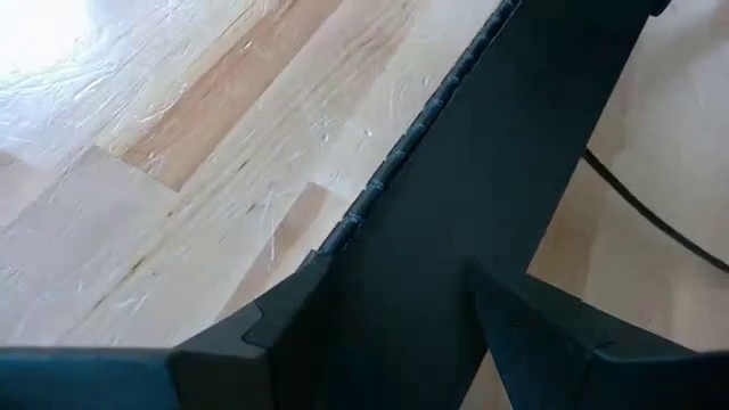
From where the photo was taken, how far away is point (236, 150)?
0.170m

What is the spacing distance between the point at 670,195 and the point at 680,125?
0.052 metres

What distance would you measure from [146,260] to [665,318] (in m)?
0.231

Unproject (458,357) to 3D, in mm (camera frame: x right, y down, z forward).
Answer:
(26, 42, 103)

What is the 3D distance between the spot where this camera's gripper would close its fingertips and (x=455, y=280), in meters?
0.016

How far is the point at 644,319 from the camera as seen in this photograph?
0.553ft

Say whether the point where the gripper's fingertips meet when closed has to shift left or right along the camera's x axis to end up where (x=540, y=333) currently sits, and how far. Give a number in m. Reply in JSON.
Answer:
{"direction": "right", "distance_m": 0.024}

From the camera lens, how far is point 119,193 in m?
0.155

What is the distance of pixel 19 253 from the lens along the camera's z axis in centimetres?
14.1

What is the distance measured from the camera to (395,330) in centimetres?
10.4

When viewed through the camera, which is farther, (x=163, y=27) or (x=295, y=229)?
(x=163, y=27)

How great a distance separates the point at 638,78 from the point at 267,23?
0.742 ft

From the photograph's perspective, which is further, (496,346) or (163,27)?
(163,27)

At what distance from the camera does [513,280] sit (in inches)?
3.38

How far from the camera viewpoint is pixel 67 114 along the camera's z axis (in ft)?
0.540

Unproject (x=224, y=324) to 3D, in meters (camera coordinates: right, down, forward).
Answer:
(-0.025, 0.021, 0.065)

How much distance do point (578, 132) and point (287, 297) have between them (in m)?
0.116

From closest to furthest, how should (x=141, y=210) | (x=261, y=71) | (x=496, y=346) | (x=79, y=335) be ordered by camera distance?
(x=496, y=346)
(x=79, y=335)
(x=141, y=210)
(x=261, y=71)

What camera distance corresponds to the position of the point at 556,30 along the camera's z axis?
5.67 inches

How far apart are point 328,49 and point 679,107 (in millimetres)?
215

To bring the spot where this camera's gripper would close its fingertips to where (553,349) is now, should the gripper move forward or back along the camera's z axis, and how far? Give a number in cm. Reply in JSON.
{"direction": "back", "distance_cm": 4.2}

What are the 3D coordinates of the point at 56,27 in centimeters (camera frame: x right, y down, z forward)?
(-15.4, -8.9, 18.0)

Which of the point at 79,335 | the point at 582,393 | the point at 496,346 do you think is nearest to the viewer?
the point at 582,393

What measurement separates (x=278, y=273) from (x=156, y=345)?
0.167ft

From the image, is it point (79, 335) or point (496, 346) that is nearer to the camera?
point (496, 346)

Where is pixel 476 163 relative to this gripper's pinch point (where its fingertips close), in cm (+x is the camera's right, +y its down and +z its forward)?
(2.6, -3.4, 1.3)

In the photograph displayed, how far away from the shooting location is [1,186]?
149 millimetres
